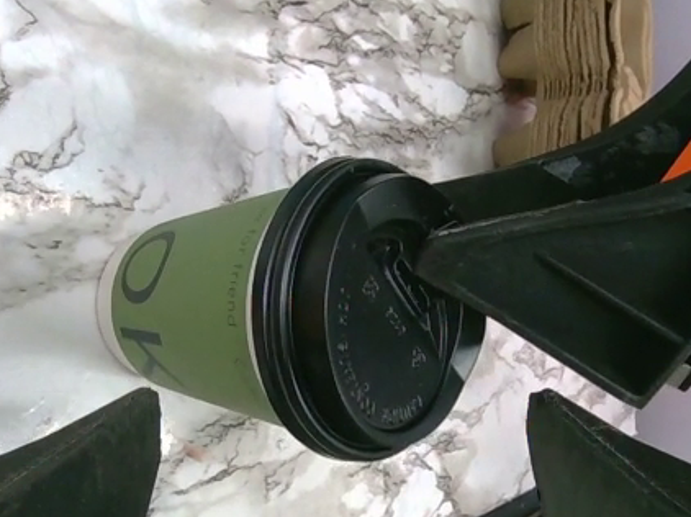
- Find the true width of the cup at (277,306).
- approx. 7.6 cm
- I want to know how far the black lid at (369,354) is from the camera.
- approx. 17.3 cm
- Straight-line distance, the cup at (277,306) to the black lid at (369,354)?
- approx. 3.0 cm
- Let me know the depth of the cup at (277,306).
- approx. 15.8 cm
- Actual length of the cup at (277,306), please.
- approx. 11.9 cm
